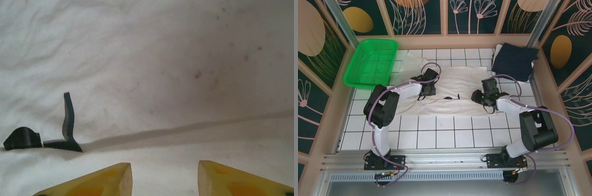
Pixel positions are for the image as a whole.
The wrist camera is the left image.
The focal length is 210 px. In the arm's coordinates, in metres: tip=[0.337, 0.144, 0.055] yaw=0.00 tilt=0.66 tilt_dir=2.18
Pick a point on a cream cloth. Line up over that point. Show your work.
Cream cloth: pixel (165, 71)
Where the gripper would land: (192, 153)
Offset right in the image ≈ -0.016 m
Offset up in the image ≈ 0.053 m
Image right, in the arm's axes = (cos(yaw), sin(yaw)) = (cos(0.00), sin(0.00)) = (1.000, 0.000)
Image up, in the arm's axes = (-sin(yaw), cos(yaw)) = (0.000, 1.000)
Move = offset right × image right + offset up × image up = -0.016 × (1.000, 0.000) + 0.053 × (0.000, 1.000) = (-0.016, 0.053) m
New position = tip + move = (0.337, 0.144) + (-0.016, 0.053) = (0.321, 0.197) m
Length of the move = √((-0.016)² + 0.053²) = 0.055 m
Already lined up (within 0.02 m)? 0.055 ≥ 0.02, so no
